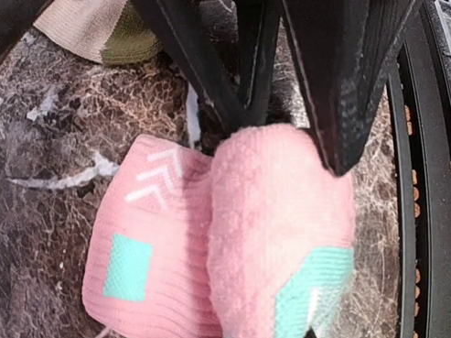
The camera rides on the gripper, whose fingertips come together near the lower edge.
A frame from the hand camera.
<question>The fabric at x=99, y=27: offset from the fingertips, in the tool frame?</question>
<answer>8.2 centimeters left, then 9.6 centimeters up, then 7.9 centimeters forward</answer>
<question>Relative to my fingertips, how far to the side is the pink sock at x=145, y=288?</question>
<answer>4.3 centimeters left</answer>
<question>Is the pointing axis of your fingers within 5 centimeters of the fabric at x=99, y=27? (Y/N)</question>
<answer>N</answer>
